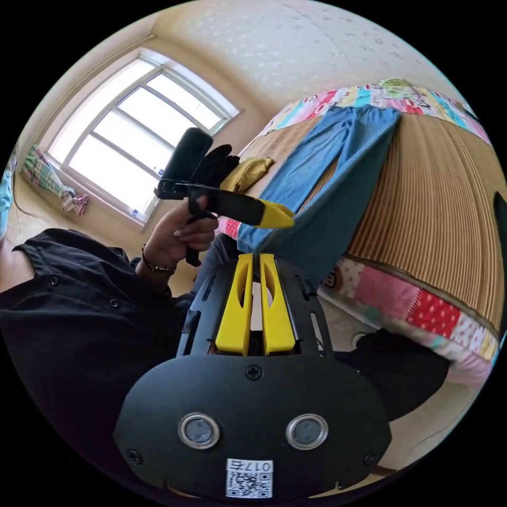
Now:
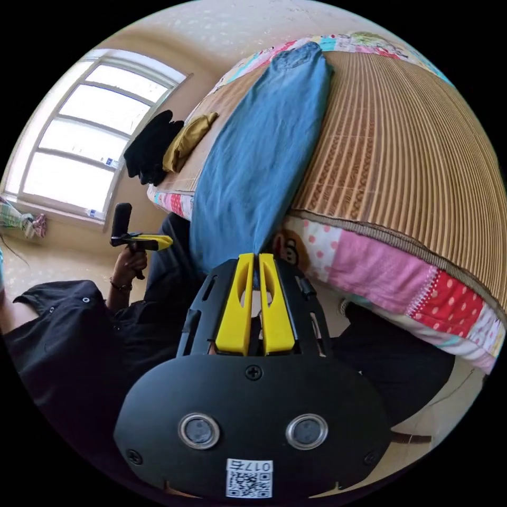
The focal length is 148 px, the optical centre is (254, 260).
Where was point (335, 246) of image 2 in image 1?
[360, 274]
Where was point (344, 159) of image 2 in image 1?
[370, 222]
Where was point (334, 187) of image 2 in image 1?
[362, 240]
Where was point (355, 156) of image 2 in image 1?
[376, 220]
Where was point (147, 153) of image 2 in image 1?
[206, 178]
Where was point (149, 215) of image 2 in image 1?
hidden
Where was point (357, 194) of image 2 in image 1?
[375, 245]
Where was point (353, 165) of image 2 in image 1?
[374, 226]
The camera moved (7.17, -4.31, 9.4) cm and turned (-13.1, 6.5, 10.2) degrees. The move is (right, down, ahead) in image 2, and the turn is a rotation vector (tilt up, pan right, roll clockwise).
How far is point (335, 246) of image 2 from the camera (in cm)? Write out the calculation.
In image 1: (360, 274)
Lens distortion: too large to triangulate
Depth by eye ≈ 13.7 cm
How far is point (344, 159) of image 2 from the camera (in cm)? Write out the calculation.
In image 1: (370, 222)
Lens distortion: too large to triangulate
Depth by eye ≈ 13.2 cm
